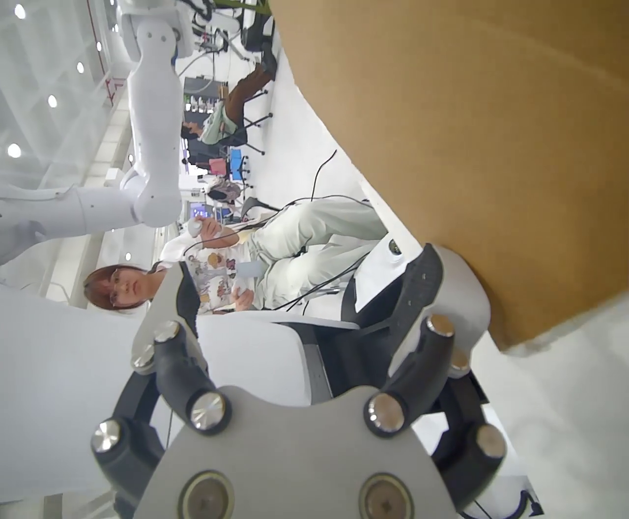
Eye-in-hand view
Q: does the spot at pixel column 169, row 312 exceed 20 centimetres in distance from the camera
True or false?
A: false
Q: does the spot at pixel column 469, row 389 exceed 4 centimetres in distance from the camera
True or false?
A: true
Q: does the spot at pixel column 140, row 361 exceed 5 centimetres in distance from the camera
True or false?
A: true
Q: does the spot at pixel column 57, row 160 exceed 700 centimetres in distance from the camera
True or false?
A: false
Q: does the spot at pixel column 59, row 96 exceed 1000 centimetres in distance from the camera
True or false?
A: false
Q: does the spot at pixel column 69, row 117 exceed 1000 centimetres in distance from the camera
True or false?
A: false
